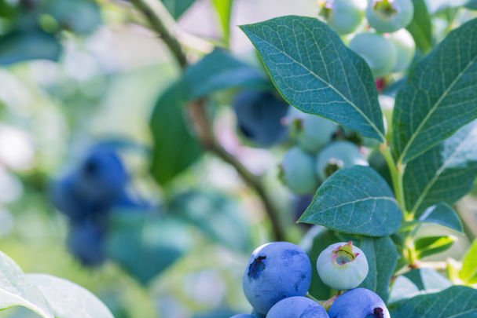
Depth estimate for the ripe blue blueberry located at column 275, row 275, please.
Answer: It's 24.4 cm away.
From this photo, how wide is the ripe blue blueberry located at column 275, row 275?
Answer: Probably around 1.5 cm.
